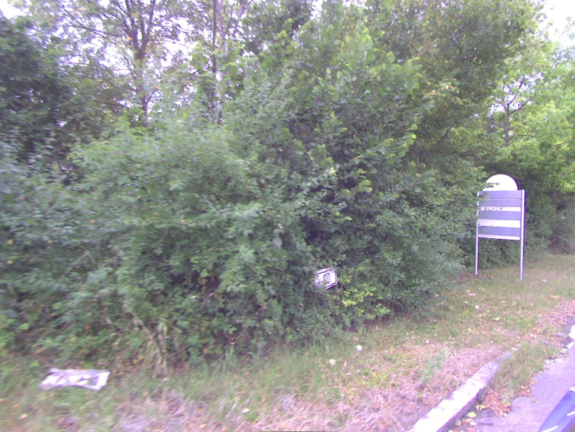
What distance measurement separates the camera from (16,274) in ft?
10.4

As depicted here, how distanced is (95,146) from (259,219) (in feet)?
4.80

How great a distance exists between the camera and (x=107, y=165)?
2.98 metres

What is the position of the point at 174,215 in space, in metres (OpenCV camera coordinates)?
(-0.96, 0.00, 3.06)

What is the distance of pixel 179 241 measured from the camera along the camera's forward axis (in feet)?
10.2

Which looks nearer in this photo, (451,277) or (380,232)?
(380,232)

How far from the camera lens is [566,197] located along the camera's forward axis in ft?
56.9

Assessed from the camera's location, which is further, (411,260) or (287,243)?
(411,260)

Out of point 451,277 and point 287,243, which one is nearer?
point 287,243

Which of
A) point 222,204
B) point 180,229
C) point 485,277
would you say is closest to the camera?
point 180,229

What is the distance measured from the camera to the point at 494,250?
10835mm

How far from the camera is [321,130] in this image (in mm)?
3963

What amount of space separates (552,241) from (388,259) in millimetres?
15256

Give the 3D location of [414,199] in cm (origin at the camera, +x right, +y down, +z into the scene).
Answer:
(196, -24, 548)

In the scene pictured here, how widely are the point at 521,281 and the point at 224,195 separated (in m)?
7.94

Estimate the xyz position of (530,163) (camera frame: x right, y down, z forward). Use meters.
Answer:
(7.76, -1.59, 11.20)

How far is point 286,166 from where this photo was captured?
3914mm

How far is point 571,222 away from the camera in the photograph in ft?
49.9

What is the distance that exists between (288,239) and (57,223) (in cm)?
228

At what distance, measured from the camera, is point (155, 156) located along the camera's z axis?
9.26ft

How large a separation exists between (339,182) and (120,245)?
248 centimetres

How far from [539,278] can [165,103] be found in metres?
9.59

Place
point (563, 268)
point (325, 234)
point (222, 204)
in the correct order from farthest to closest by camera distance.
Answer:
point (563, 268) → point (325, 234) → point (222, 204)
